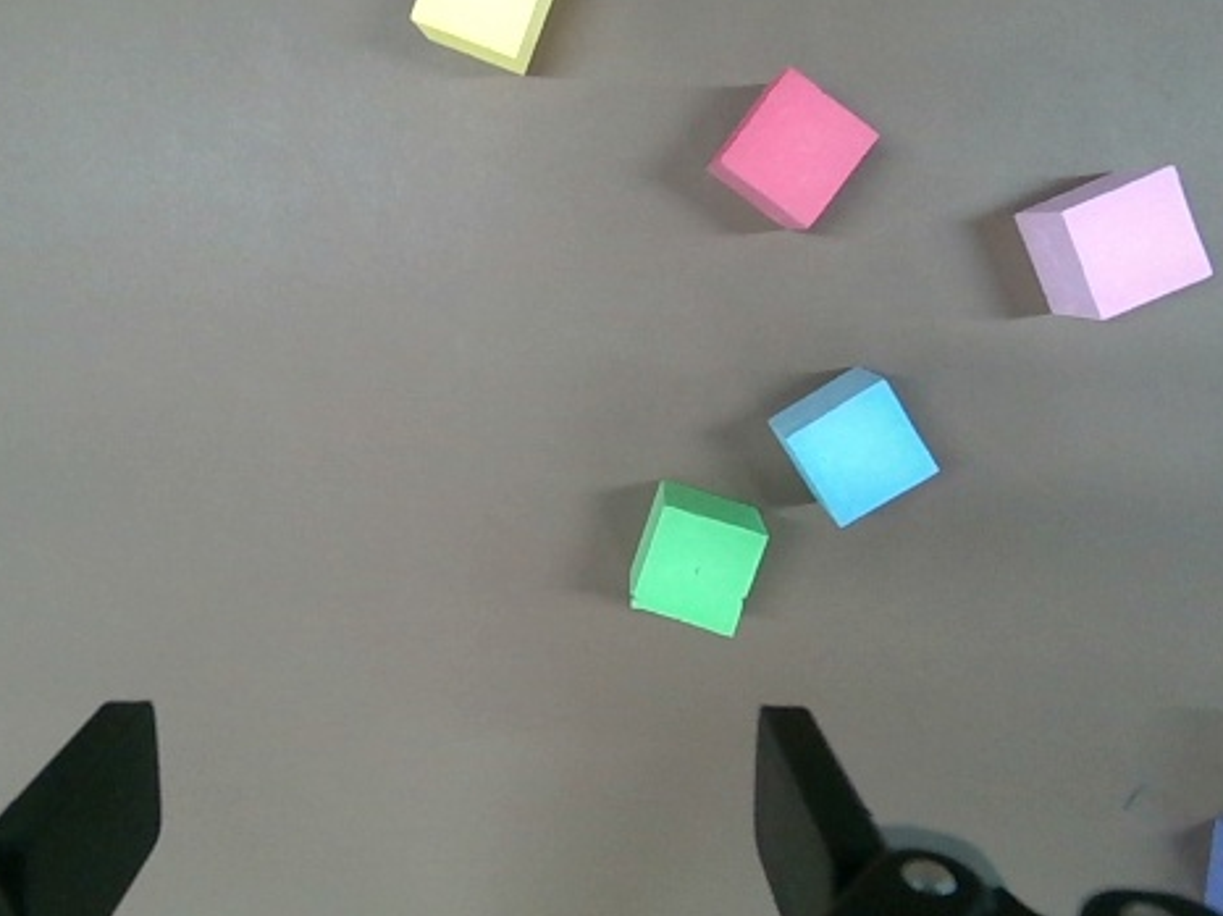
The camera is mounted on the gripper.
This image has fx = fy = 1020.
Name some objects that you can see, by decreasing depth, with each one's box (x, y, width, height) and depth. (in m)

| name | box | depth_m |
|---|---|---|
| green cube | [630, 480, 139, 155] | 0.559 |
| blue cube | [769, 367, 171, 161] | 0.546 |
| light pink block | [709, 68, 170, 163] | 0.527 |
| light pink block | [1016, 165, 197, 155] | 0.522 |

